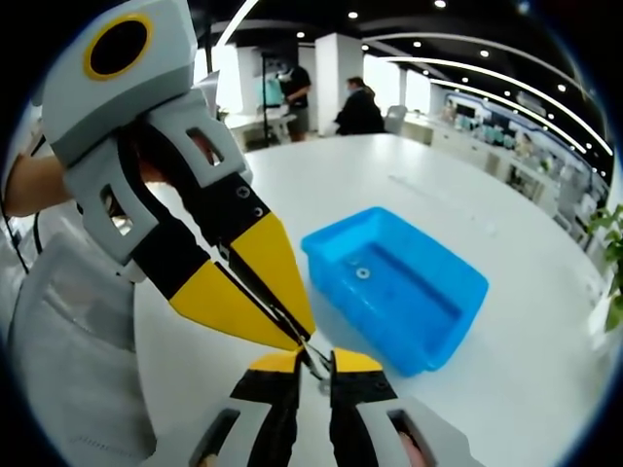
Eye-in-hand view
In this image, the point at (x=331, y=311) is behind the point at (x=279, y=406) by roughly 149 mm.
Of the point at (x=386, y=187) and the container seen at (x=409, y=293), the one nearer the lens is the container seen at (x=409, y=293).
In camera coordinates, the point at (x=375, y=345) has a depth of 171 mm.
For the point at (x=228, y=381) versus the point at (x=416, y=195), the deeper object is the point at (x=416, y=195).
